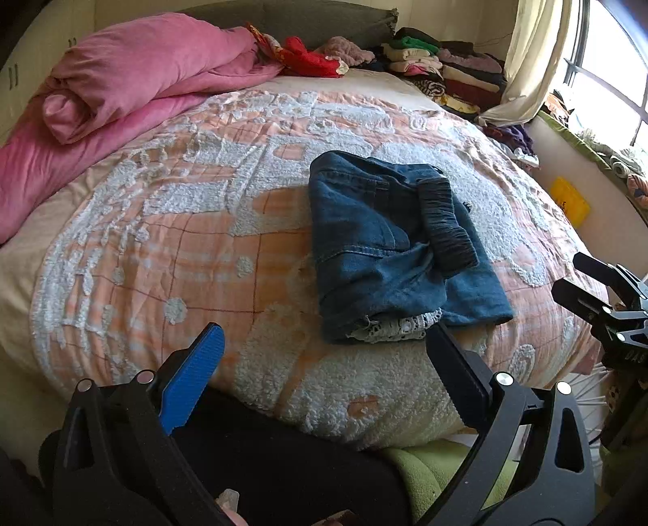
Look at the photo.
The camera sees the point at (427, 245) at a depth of 17.7 centimeters.
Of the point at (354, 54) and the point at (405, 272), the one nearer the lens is the point at (405, 272).
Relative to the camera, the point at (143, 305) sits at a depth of 17.3 centimeters.
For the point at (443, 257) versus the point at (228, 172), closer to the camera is the point at (443, 257).
